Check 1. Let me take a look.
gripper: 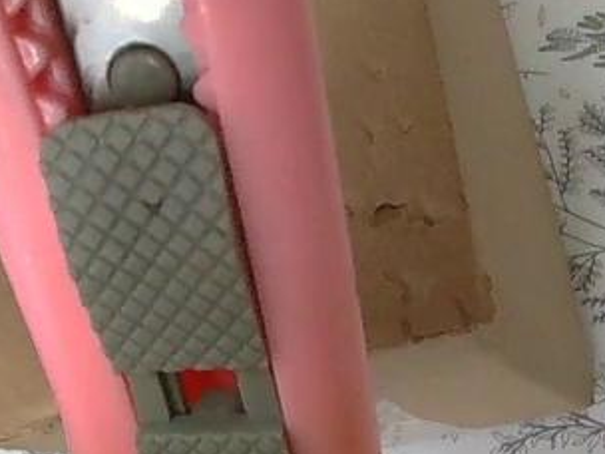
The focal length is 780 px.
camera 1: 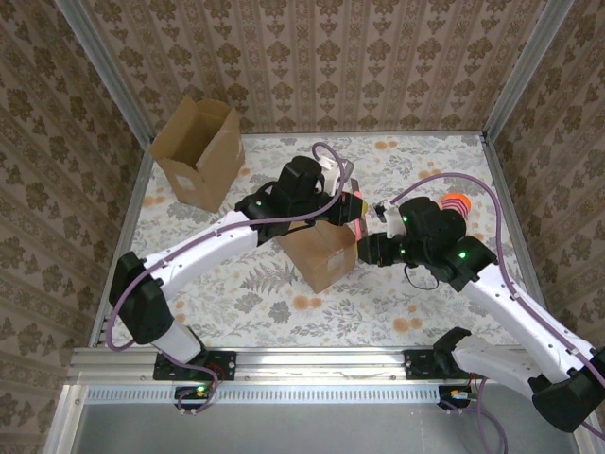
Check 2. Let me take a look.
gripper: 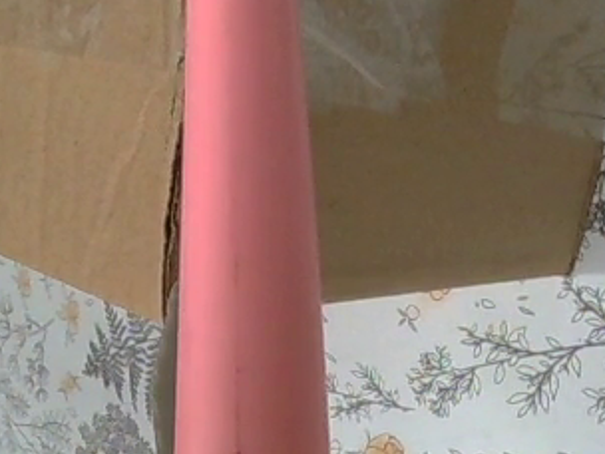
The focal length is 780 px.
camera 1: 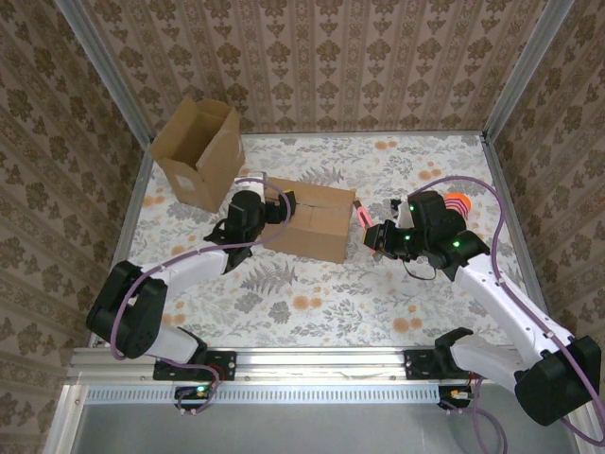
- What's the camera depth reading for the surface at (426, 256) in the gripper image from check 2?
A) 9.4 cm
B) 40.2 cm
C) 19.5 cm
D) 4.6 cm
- C)
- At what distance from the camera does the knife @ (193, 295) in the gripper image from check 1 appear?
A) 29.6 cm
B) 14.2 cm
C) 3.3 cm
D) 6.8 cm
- D)
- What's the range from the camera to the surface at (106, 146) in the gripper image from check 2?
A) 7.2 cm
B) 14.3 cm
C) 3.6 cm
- B)
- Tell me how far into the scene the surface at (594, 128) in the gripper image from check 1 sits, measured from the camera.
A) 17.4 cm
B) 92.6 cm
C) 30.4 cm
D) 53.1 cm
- C)
